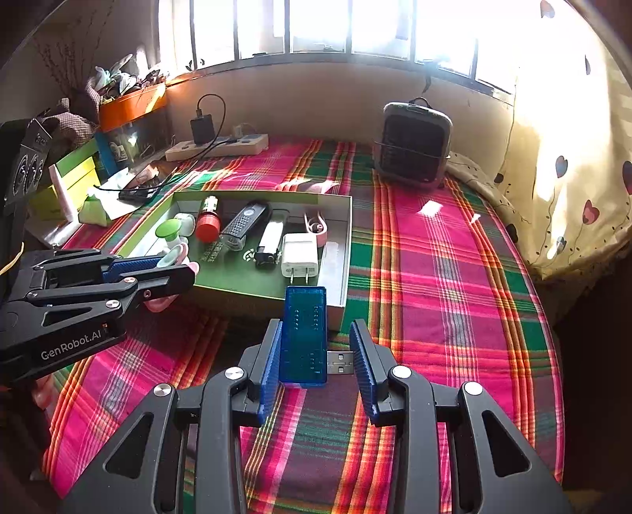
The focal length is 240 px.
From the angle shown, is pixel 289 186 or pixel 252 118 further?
pixel 252 118

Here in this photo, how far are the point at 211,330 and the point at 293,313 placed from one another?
105 mm

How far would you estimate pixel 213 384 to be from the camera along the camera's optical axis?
0.231 ft

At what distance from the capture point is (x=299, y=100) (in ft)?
1.548

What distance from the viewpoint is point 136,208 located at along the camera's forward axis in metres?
0.327

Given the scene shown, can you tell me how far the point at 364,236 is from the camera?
274mm

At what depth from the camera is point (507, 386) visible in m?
0.141

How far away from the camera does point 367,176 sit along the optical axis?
1.276 ft

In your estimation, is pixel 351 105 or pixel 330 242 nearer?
pixel 330 242

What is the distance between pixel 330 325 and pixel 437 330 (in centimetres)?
9.5

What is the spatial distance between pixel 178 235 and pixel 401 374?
0.282m

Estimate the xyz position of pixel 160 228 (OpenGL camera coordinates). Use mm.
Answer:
(-176, 42, -235)

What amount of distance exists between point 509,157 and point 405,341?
48.7cm

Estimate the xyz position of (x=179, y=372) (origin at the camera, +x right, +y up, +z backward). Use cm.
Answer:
(-10.8, -8.6, -16.0)

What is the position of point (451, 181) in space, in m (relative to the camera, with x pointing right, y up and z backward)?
(0.268, 0.165, -0.402)

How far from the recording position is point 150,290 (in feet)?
0.378

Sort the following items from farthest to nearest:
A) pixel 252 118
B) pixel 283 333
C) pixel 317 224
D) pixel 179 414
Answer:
pixel 252 118 > pixel 317 224 > pixel 283 333 > pixel 179 414

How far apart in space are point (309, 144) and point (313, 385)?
513mm

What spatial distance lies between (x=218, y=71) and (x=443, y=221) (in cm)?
63.1

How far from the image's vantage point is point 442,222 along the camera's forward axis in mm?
298

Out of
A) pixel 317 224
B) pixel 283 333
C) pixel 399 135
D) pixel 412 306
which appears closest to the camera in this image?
pixel 283 333

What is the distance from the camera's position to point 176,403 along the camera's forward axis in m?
0.063

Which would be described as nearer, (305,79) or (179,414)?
(179,414)
